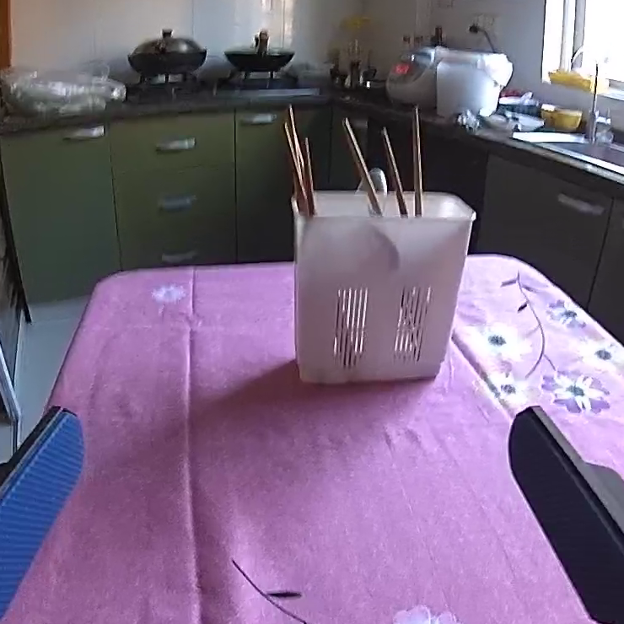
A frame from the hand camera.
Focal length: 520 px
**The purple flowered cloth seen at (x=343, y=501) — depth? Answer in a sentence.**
In camera coordinates, the purple flowered cloth seen at (x=343, y=501) has a depth of 33.3 cm.

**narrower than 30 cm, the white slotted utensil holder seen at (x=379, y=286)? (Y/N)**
Y

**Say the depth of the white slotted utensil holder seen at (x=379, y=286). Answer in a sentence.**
Along the camera's viewing axis, the white slotted utensil holder seen at (x=379, y=286) is 41.5 cm out.

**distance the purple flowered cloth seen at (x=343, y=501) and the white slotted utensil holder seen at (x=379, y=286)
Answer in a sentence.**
A string stretched from the purple flowered cloth seen at (x=343, y=501) to the white slotted utensil holder seen at (x=379, y=286) would measure 17.2 cm.

